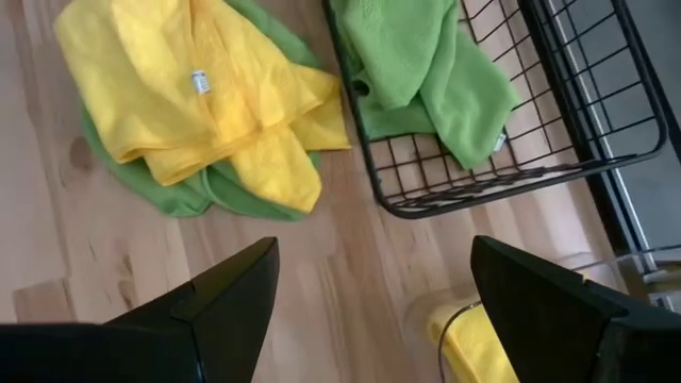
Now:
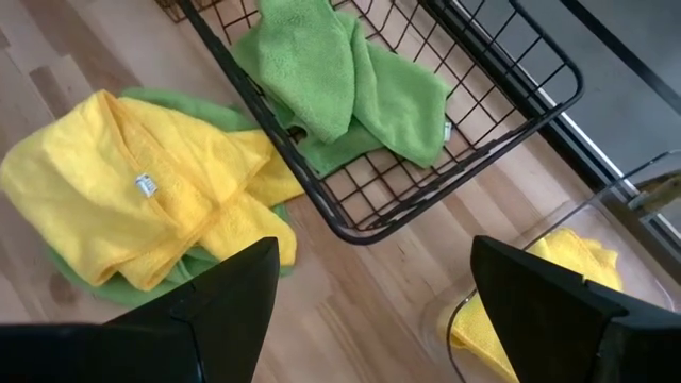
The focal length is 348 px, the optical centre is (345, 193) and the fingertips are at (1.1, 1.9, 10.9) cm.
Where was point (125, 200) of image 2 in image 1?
[175, 89]
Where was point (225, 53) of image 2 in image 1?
out of view
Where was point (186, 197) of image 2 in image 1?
[233, 108]
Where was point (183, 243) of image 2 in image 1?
[215, 152]
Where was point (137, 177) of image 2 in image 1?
[194, 71]
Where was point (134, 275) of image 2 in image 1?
[157, 166]
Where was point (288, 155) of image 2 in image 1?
[348, 105]
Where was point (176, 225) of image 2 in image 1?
[216, 131]
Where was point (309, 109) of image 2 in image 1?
[380, 68]
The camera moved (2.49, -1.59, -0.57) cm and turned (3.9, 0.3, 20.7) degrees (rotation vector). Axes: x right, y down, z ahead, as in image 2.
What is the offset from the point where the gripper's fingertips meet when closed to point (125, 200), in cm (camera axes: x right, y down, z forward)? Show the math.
Match in image 1: (175, 89)
Lens distortion: small
Without the rotation = (175, 89) rotated by (-3.9, -0.3, -20.7) degrees = (153, 180)
Parallax in x = 153 − 125 = 28 px
Pixels from centre = 153 − 345 = -192 px
Depth = (focal length × move right − pixels from centre × move ahead) ÷ parallax = (348 × 2.49 − (-192) × (-0.57)) ÷ 28 = (866.52 − 109.44) ÷ 28 = 757.08 ÷ 28 = 27.0 cm
Right of the camera ≈ -17.3 cm
Down from the camera ≈ 0.6 cm
Offset = (right, down, depth) − fingertips = (-17.3, 0.6, 27.0) − (1.1, 1.9, 10.9) = (-18.4, -1.3, 16.1) cm
Is that point where the fingertips would close? no
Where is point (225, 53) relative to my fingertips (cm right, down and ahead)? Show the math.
Match in image 1: out of view, so can't triangulate
Depth by eye ≈ 24.6 cm
Right of the camera ≈ -8.6 cm
Down from the camera ≈ -10.0 cm
Offset = (right, down, depth) − fingertips = (-8.6, -10.0, 24.6) − (1.1, 1.9, 10.9) = (-9.7, -11.9, 13.7) cm
Is that point where the fingertips would close? no
